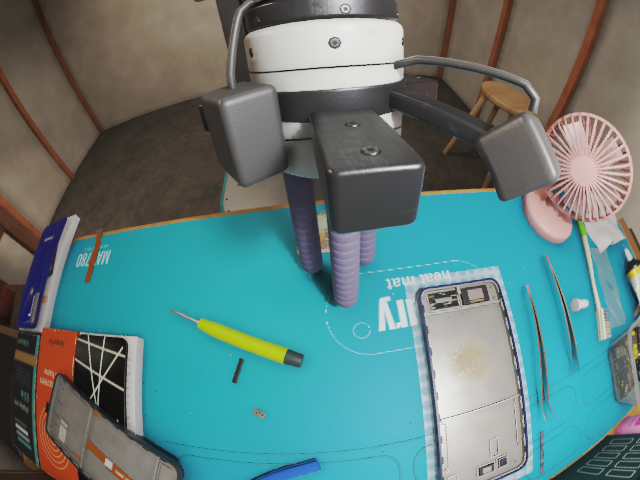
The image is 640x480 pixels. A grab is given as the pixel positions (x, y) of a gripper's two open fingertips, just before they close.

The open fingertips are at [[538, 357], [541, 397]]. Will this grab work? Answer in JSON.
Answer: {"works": false, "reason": "too_narrow"}

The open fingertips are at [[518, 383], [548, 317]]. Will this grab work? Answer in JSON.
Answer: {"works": false, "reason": "blocked"}

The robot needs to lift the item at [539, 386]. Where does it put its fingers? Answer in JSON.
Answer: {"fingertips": [[523, 357], [548, 349]]}

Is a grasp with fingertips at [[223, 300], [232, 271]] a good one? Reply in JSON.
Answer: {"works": false, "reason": "misses"}

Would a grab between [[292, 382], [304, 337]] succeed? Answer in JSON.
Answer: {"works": false, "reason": "off_balance"}

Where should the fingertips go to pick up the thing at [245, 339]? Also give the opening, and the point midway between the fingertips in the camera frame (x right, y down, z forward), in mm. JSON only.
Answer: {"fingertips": [[222, 356], [238, 316]], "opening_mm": 34, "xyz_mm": [-68, 73, 184]}

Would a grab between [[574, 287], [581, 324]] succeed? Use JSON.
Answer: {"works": true}

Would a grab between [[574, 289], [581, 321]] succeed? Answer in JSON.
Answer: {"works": true}

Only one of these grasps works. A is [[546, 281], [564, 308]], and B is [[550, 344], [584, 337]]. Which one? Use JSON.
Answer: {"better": "B", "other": "too_narrow"}

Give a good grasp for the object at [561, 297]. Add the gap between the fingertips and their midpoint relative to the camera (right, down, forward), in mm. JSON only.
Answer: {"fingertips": [[544, 295], [566, 294]], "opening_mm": 34, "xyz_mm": [224, 52, 177]}

